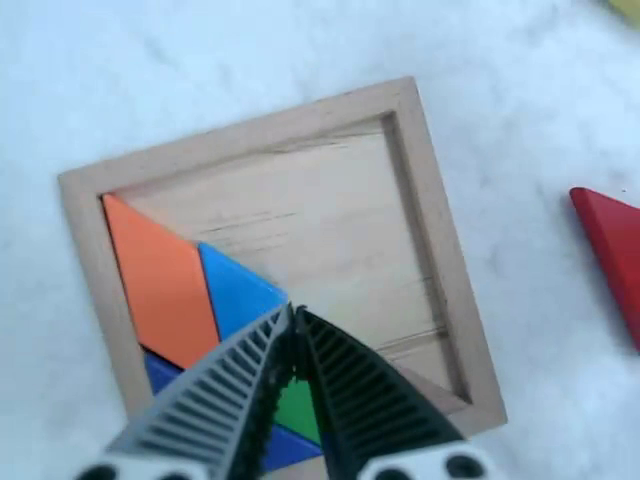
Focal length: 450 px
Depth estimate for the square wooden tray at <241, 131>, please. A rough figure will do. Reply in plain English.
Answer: In this image, the depth of the square wooden tray at <241, 131> is roughly 147 mm.
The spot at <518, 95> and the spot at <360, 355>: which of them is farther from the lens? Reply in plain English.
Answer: From the camera's viewpoint, the farther of the spot at <518, 95> and the spot at <360, 355> is the spot at <518, 95>.
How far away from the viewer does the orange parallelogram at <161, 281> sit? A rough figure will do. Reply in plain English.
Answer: The orange parallelogram at <161, 281> sits 142 mm from the camera.
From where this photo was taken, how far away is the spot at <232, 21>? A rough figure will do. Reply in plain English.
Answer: The spot at <232, 21> has a depth from the camera of 153 mm.
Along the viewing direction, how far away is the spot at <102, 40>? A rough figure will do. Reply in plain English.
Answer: The image puts the spot at <102, 40> at a depth of 150 mm.
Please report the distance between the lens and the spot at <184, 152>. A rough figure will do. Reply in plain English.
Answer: From the lens, the spot at <184, 152> is about 146 mm away.
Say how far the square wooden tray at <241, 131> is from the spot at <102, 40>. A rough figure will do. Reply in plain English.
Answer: Taking depth into account, the square wooden tray at <241, 131> and the spot at <102, 40> are 56 mm apart.
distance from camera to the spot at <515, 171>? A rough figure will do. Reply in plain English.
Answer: The spot at <515, 171> has a depth from the camera of 159 mm.
